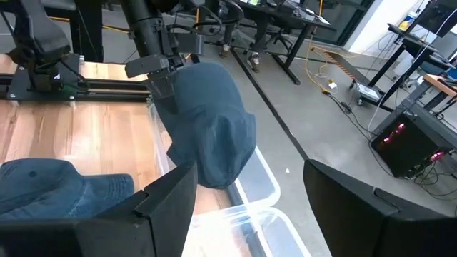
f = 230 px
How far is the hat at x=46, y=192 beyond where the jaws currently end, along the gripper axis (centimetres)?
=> 17.1 centimetres
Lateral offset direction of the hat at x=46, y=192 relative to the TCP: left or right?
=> Left
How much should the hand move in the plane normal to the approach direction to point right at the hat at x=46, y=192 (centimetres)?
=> 27.1 centimetres to the left, then 14.0 centimetres down
